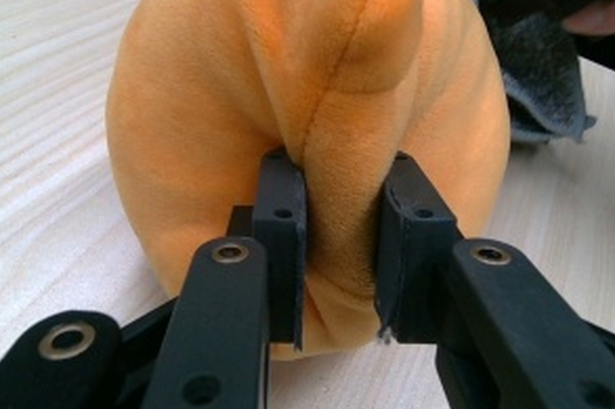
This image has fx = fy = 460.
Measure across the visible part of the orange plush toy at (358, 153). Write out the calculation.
Real size ≈ 10.2 cm
Endpoints: (133, 19), (482, 228)
Apparent size = √((482 - 133)² + (228 - 19)²) = 407 px
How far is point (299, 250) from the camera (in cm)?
7.6
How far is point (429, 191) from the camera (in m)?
0.083
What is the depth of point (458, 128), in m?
0.107
